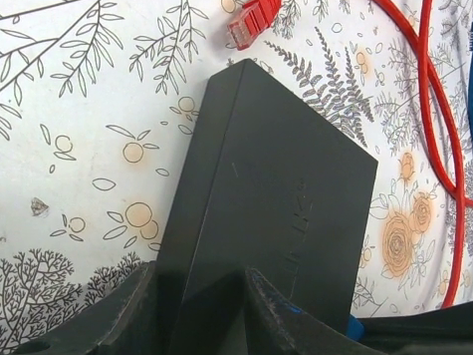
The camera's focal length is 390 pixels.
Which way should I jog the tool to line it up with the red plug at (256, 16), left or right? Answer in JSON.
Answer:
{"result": "right"}
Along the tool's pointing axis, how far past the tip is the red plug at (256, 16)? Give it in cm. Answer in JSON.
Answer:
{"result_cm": 8.3}
